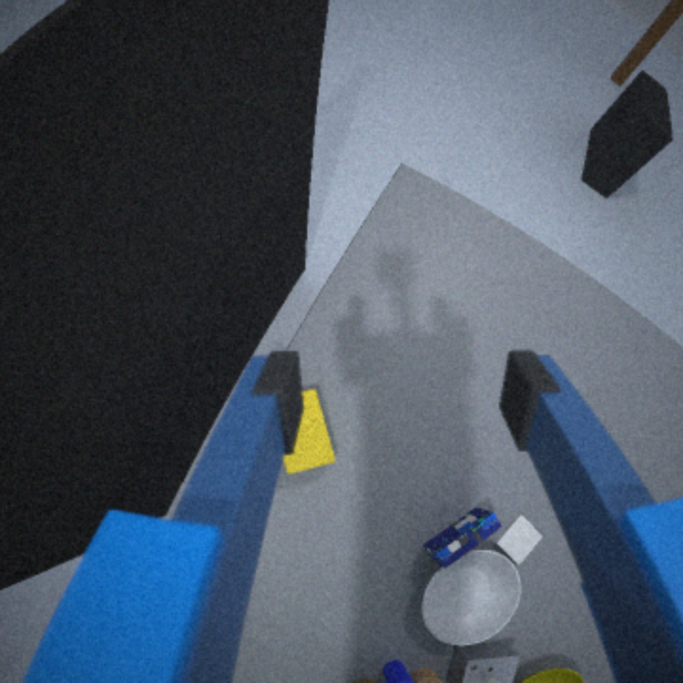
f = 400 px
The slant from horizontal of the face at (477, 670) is 2 deg.
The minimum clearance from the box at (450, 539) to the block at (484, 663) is 14.0 cm.
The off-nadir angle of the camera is 16 deg.
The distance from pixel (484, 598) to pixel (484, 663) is 9.1 cm.
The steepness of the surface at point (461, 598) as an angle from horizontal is 0 deg.
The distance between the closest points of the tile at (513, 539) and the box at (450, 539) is 3.4 cm.
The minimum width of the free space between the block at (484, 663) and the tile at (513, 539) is 12.2 cm.
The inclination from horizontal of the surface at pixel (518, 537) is 1 deg.
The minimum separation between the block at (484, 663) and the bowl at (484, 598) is 1.6 cm.
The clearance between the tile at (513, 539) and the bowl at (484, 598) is 2.0 cm.
